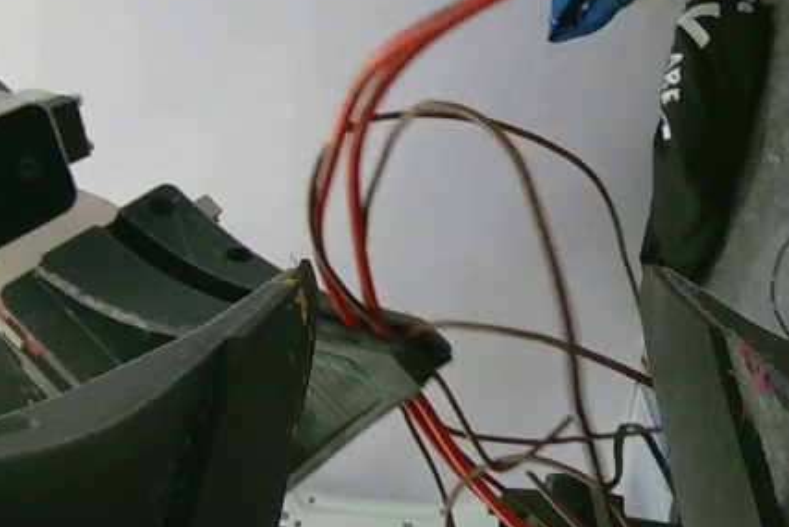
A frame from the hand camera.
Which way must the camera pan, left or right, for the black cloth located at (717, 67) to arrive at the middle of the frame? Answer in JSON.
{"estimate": "right"}

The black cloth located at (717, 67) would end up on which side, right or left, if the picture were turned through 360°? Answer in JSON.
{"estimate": "right"}

